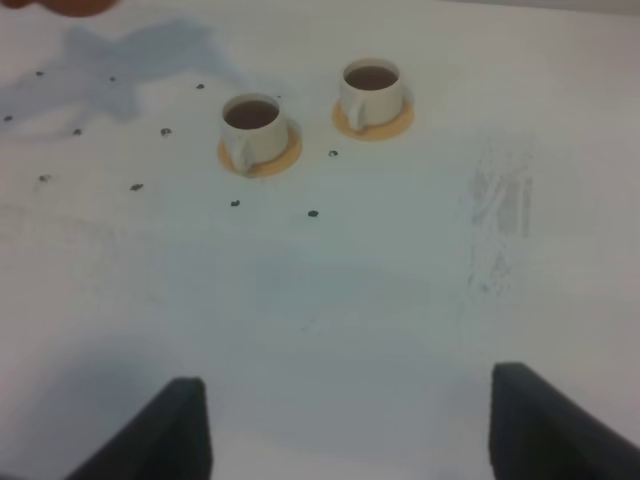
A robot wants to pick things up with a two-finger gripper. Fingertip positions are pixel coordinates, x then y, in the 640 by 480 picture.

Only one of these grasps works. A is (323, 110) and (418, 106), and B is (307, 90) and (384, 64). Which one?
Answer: A

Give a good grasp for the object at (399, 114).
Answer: [[329, 117], [409, 88]]

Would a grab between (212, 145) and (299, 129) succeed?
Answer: Yes

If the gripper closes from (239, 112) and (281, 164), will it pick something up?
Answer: Yes

